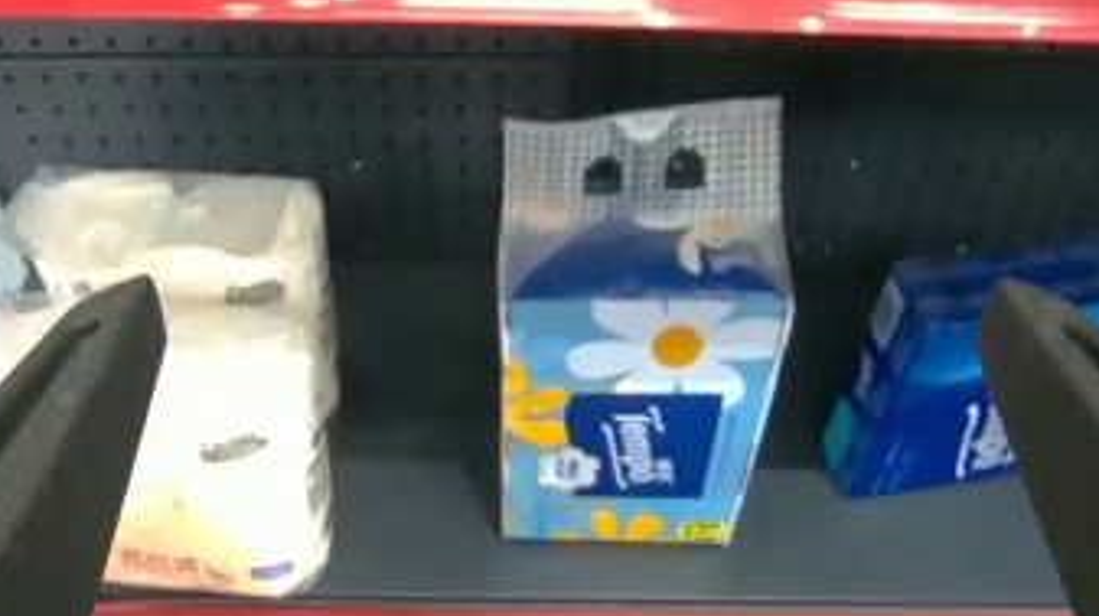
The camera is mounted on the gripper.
Q1. Where is the teal box at <640, 190> vertically in the frame compared to the blue pack, up or down?
A1. Up.

Q2. which direction does the blue pack need to be dragged to reach the teal box at <640, 190>, right or left?
A2. Left.

Q3. Is the teal box at <640, 190> narrow enough for a 30 cm grip? Yes or no?
A3. Yes.

